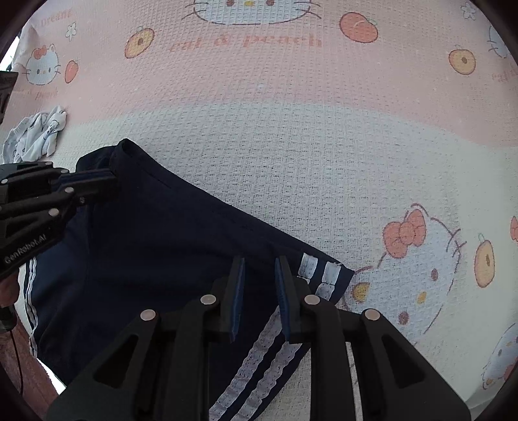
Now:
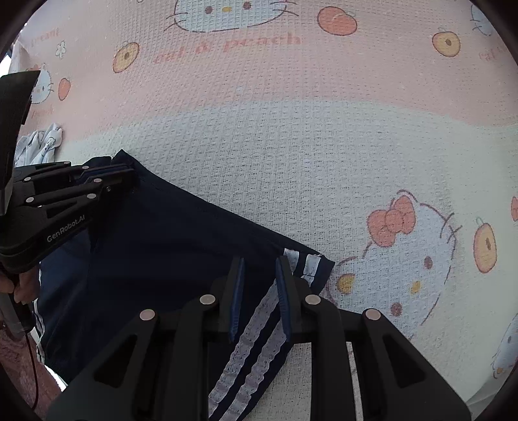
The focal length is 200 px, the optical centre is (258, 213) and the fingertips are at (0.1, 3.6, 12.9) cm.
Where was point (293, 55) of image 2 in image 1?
[315, 57]
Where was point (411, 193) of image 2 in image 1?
[423, 207]
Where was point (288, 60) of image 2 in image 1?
[309, 62]
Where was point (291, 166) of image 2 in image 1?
[313, 171]
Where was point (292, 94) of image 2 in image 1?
[314, 98]
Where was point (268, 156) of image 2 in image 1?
[290, 159]
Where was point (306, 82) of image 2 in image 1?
[328, 87]
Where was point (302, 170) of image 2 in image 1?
[324, 176]
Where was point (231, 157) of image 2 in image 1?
[252, 156]
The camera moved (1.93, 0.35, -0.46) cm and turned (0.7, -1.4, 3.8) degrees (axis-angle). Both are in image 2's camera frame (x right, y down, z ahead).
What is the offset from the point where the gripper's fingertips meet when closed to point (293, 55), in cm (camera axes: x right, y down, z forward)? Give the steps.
Same point in image 1: (315, 57)
Lens distortion: too large to triangulate
Depth ~ 20.1 cm
Right of the camera ~ 4.7 cm
Down from the camera ~ -21.0 cm
Offset = (right, down, depth) - fingertips = (4.7, -21.0, 20.1) - (0.1, 3.6, 12.9) = (4.6, -24.6, 7.2) cm
Between the fingers? no
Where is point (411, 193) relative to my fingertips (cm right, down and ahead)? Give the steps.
Same point in image 1: (423, 207)
Lens distortion: too large to triangulate
Depth ~ 14.2 cm
Right of the camera ~ 14.0 cm
Down from the camera ~ -1.8 cm
Offset = (right, down, depth) - fingertips = (14.0, -1.8, 14.2) - (0.1, 3.6, 12.9) = (13.9, -5.4, 1.3) cm
Between the fingers? no
